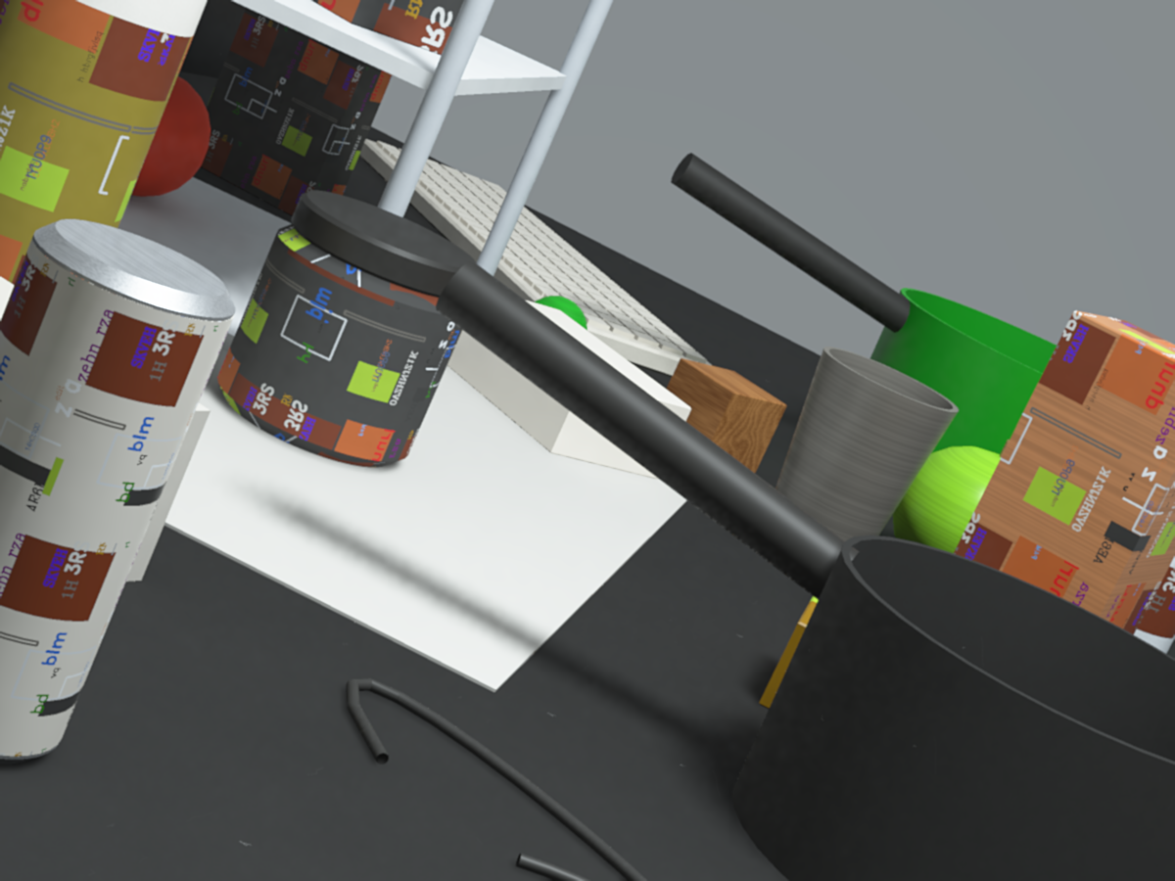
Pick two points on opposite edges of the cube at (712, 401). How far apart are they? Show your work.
Actual size ≈ 6.6 cm
Opposite edges: (673, 376), (770, 439)
Size in pixels = √((770 − 673)² + (439 − 376)²) = 116 px
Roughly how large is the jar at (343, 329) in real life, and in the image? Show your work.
Actual size ≈ 8.8 cm
Opposite edges: (253, 292), (444, 371)
Size in pixels = √((444 − 253)² + (371 − 292)²) = 207 px
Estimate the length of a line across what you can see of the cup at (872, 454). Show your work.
Actual size ≈ 6.6 cm
Opposite edges: (802, 410), (913, 480)
Size in pixels = √((913 − 802)² + (480 − 410)²) = 131 px
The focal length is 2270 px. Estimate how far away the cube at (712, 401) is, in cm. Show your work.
Distance from the camera = focal length × actual size / size in pixels = 2270 × 6.6 / 116 = 129.2 cm
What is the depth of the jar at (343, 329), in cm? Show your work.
Distance from the camera = focal length × actual size / size in pixels = 2270 × 8.8 / 207 = 96.5 cm
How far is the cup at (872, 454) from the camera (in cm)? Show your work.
Distance from the camera = focal length × actual size / size in pixels = 2270 × 6.6 / 131 = 114.4 cm
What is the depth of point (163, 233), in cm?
119.5
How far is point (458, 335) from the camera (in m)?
0.979
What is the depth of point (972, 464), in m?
1.209
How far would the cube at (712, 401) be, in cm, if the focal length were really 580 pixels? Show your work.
Distance from the camera = focal length × actual size / size in pixels = 580 × 6.6 / 116 = 33.0 cm
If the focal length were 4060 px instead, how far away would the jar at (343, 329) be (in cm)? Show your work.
Distance from the camera = focal length × actual size / size in pixels = 4060 × 8.8 / 207 = 172.6 cm
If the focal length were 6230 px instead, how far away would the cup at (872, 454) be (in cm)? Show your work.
Distance from the camera = focal length × actual size / size in pixels = 6230 × 6.6 / 131 = 313.9 cm
